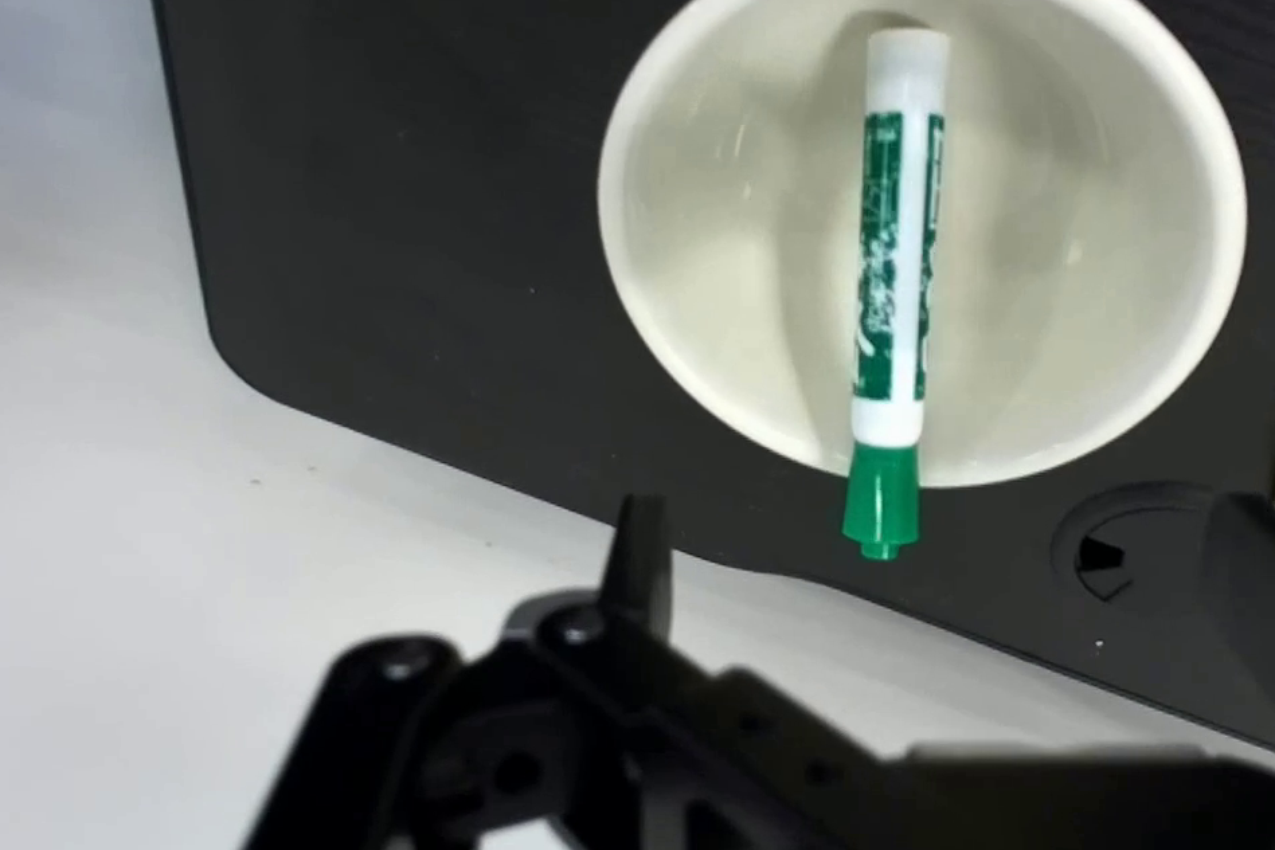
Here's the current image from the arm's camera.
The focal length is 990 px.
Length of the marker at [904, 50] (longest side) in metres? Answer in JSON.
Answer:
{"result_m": 0.117}
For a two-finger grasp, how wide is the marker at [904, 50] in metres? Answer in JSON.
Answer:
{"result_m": 0.015}
